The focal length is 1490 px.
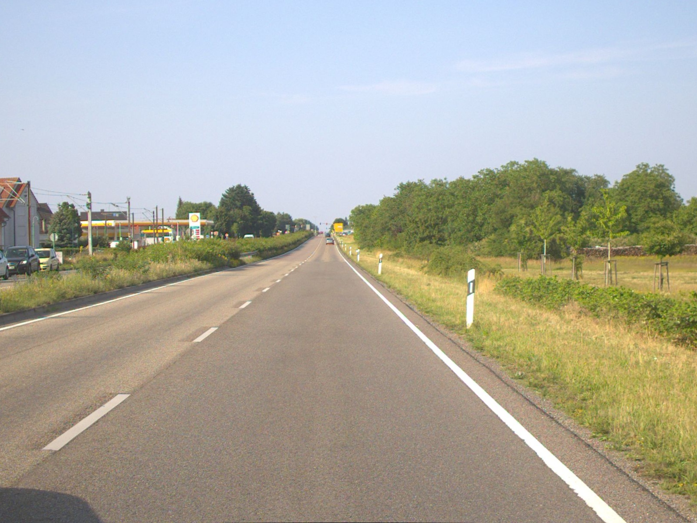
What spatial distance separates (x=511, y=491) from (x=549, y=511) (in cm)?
70

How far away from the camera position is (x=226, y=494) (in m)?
9.56

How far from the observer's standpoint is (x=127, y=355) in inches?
836

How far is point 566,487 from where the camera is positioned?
9.93 m

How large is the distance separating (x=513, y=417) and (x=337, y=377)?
4.42 meters

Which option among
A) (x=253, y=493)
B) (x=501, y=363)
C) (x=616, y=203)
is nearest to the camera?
(x=253, y=493)

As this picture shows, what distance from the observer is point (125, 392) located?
1596 centimetres

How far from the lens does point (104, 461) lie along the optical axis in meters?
10.9

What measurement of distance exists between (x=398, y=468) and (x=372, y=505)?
5.21 ft

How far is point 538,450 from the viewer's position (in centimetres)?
1166

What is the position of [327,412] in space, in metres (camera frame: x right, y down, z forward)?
(-0.20, 1.44, 14.30)

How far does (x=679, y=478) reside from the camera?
34.3 feet

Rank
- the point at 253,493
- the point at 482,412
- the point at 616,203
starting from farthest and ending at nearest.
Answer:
the point at 616,203
the point at 482,412
the point at 253,493

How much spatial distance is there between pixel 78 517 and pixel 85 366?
424 inches

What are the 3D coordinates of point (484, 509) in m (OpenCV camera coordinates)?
(0.82, 1.48, 8.98)

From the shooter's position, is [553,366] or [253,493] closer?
[253,493]

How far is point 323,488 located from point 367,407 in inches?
205

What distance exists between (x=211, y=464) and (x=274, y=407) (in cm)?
402

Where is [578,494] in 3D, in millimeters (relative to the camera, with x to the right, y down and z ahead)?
(1488, 1493, 9673)

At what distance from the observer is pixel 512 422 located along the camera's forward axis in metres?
13.6

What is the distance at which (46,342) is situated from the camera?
24.0 meters

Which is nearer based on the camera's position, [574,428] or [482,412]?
[574,428]
